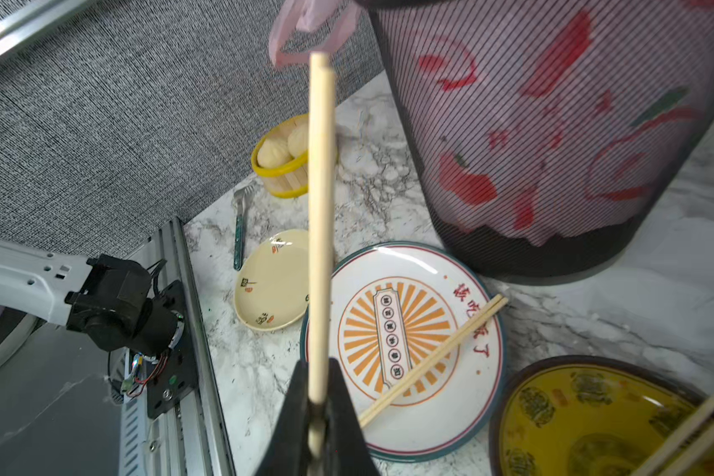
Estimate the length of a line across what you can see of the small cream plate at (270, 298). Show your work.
Actual size ~ 14.2 cm
Opposite edges: (270, 237), (270, 330)
Apparent size = 330 - 237 = 93 px
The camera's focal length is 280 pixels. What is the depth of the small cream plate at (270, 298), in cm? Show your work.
Depth = focal length * actual size / apparent size = 280 * 14.2 / 93 = 42.8 cm
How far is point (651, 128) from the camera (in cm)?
16.2
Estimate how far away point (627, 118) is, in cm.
15.6
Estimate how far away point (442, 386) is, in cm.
25.3
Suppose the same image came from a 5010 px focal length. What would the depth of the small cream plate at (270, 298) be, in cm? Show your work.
Depth = focal length * actual size / apparent size = 5010 * 14.2 / 93 = 765.0 cm
